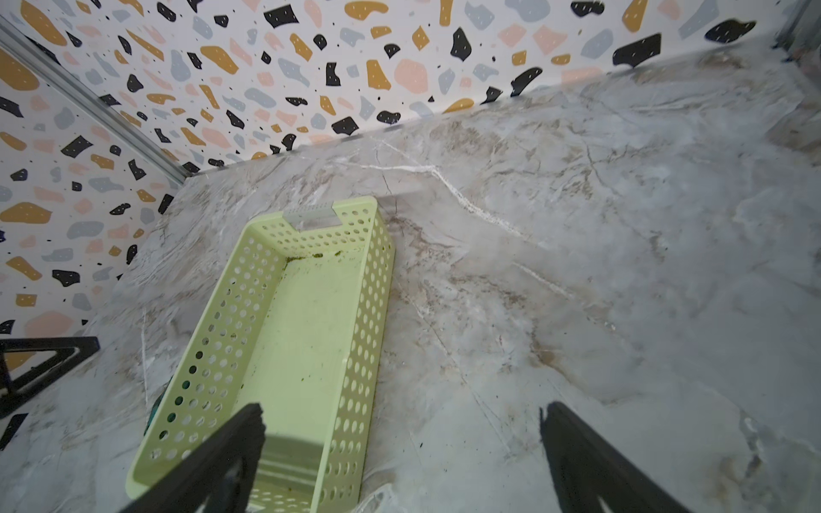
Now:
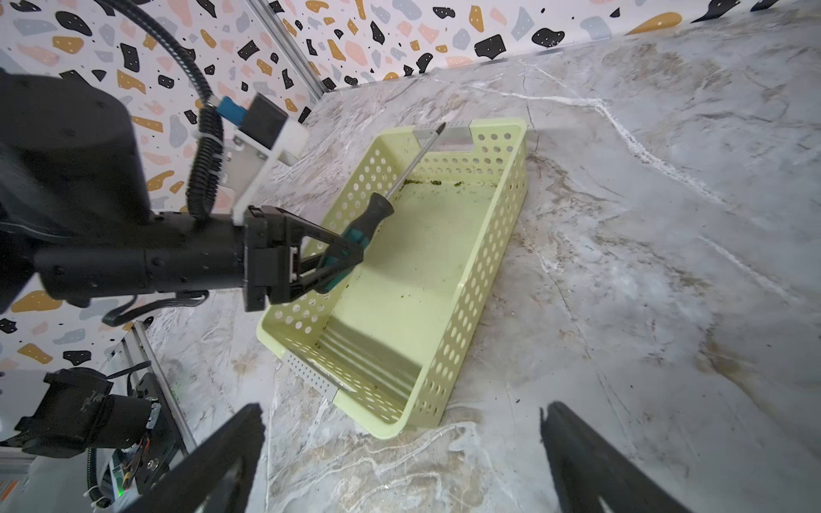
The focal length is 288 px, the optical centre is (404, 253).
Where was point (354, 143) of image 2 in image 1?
[228, 228]
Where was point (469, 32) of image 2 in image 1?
[324, 116]
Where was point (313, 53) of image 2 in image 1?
[165, 140]
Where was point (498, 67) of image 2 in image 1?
[354, 143]
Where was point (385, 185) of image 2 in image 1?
[267, 269]
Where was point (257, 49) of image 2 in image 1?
[89, 144]
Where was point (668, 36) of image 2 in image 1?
[467, 116]
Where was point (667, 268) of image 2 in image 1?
[500, 292]
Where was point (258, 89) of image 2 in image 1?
[97, 186]
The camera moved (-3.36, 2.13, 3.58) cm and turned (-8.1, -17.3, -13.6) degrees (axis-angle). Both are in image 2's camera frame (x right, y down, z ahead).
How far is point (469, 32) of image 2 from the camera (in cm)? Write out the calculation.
Match in image 1: (324, 116)
Lens distortion: small, but non-square pixels can throw off triangulation
Depth ~ 53.6 cm
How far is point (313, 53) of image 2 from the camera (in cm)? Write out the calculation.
Match in image 1: (165, 140)
Lens distortion: small, but non-square pixels can throw off triangulation
Depth ~ 76.7 cm
